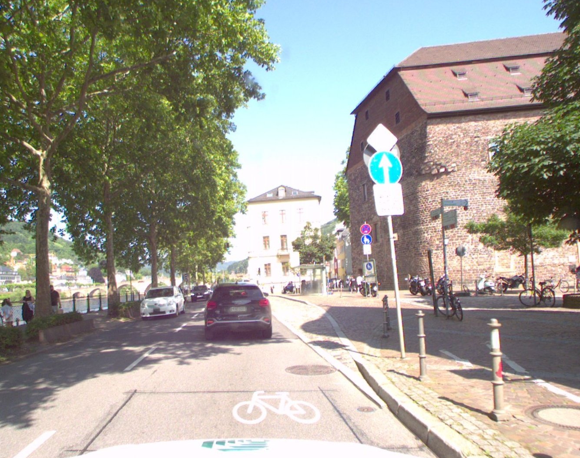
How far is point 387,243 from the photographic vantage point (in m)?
44.0

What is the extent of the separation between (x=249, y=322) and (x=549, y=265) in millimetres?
33361

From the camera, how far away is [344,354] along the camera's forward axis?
321 inches

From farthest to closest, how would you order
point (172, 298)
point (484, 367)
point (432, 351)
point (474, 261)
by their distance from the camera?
point (474, 261) → point (172, 298) → point (432, 351) → point (484, 367)

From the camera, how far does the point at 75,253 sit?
105 ft

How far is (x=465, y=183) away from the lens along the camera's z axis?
3689 cm

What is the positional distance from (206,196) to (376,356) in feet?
77.3

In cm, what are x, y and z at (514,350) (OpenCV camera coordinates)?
(356, 197, 724)

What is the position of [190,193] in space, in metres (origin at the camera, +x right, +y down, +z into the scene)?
(-6.62, -2.23, 27.28)

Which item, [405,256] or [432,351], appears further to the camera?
[405,256]

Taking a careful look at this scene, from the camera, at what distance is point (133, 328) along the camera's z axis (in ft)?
50.3

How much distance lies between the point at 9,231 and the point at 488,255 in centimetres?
3377

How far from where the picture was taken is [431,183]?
124 feet

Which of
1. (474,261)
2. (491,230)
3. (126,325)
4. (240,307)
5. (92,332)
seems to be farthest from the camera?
(474,261)

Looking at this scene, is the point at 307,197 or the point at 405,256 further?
the point at 307,197

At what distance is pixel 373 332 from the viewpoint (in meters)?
10.7

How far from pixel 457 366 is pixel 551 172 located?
10.4 m

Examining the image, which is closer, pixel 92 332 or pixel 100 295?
pixel 92 332

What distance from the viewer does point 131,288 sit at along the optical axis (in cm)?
3628

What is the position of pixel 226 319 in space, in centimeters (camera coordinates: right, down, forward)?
(-160, 222, 1011)

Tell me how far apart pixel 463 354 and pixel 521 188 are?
9.69 m

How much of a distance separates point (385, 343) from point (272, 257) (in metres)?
56.2

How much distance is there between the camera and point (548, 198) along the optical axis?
15617 millimetres
